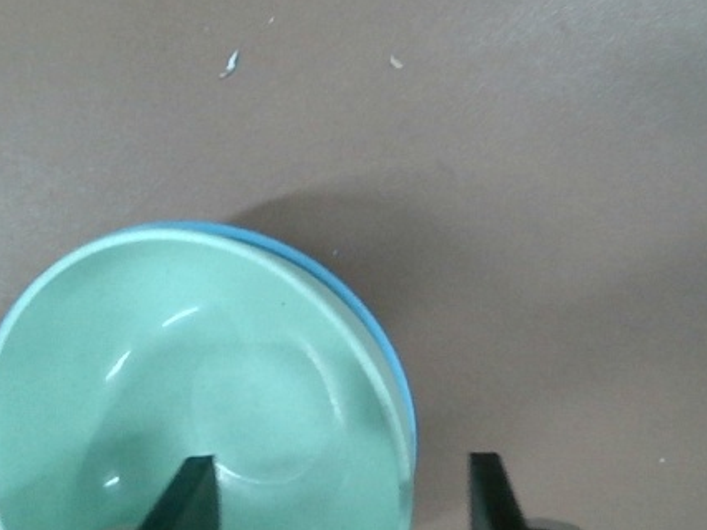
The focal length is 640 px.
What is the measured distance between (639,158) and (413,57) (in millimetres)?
88

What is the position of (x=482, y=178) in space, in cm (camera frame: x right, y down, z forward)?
(4.6, -3.1, 22.7)

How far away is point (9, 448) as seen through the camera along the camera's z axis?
18.7 centimetres

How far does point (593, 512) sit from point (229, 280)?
16.6 cm

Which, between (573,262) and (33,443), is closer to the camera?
(33,443)

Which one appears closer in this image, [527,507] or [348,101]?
[348,101]

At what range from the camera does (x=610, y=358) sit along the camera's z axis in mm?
236

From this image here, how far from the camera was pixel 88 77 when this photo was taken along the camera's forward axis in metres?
0.23

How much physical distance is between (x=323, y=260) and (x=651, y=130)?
0.414 feet

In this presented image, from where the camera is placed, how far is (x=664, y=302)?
0.23 meters

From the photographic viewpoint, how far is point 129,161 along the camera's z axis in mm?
235

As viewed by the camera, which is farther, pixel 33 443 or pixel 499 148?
pixel 499 148

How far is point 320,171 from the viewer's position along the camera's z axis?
0.23m

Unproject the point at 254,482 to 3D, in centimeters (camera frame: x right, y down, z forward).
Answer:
(-3.6, 8.0, 23.9)

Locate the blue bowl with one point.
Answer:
(356, 295)

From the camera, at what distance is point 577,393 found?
0.24 metres

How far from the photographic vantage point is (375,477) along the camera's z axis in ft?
0.70

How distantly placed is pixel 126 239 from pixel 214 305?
0.06 m

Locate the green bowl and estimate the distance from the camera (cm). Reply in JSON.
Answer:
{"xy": [182, 411], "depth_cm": 23.4}
